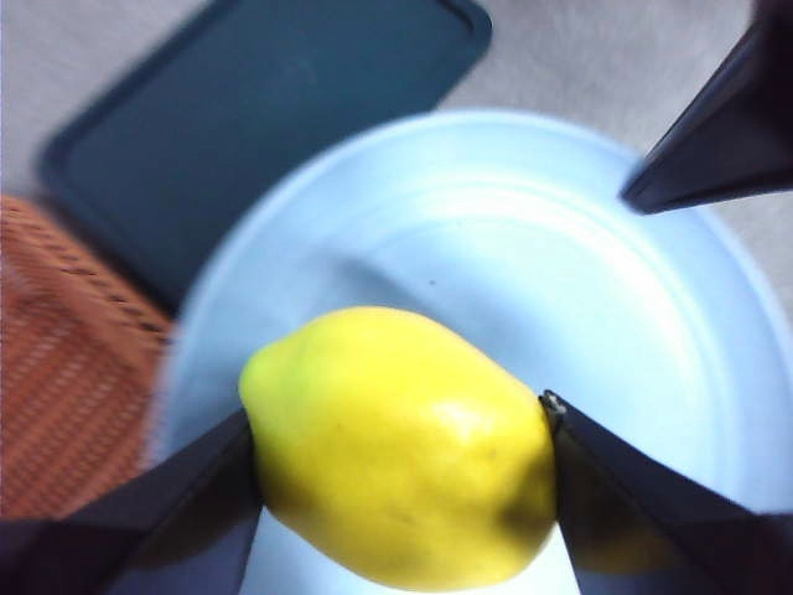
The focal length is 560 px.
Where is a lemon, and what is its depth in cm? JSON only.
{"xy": [405, 451], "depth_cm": 10.1}
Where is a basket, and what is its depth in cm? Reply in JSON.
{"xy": [83, 343], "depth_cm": 31.8}
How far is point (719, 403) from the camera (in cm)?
21.4
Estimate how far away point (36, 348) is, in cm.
31.8
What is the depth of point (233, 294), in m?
0.186
